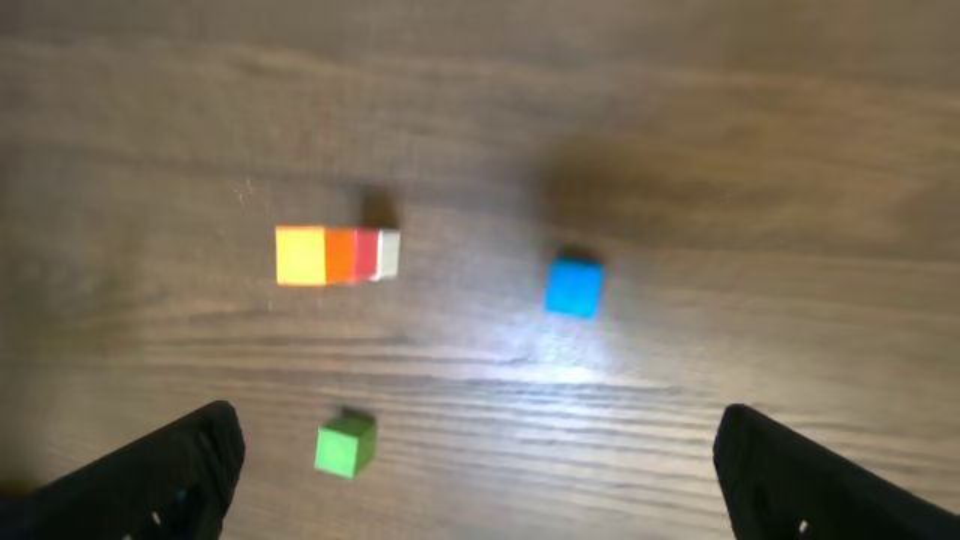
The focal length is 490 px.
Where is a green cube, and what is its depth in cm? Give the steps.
Position in the image: (348, 435)
Opposite edges: (342, 475), (350, 414)
Span in pixels = √((350 − 342)² + (475 − 414)²) = 62 px
Actual span ≈ 3.6 cm
Distance from the camera = focal length × actual span ÷ span in pixels = 490 × 3.6 ÷ 62 = 28.5 cm
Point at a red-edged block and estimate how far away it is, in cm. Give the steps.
Position in the image: (368, 237)
Opposite edges: (365, 280), (367, 230)
Span in pixels = √((367 − 365)² + (280 − 230)²) = 50 px
Actual span ≈ 2.6 cm
Distance from the camera = focal length × actual span ÷ span in pixels = 490 × 2.6 ÷ 50 = 25.5 cm
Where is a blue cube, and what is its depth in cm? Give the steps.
Position in the image: (575, 287)
Opposite edges: (548, 283), (600, 292)
Span in pixels = √((600 − 548)² + (292 − 283)²) = 53 px
Actual span ≈ 2.6 cm
Distance from the camera = focal length × actual span ÷ span in pixels = 490 × 2.6 ÷ 53 = 24.0 cm
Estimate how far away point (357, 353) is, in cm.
31.0
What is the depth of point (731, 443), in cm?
9.0
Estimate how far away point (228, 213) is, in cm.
32.5
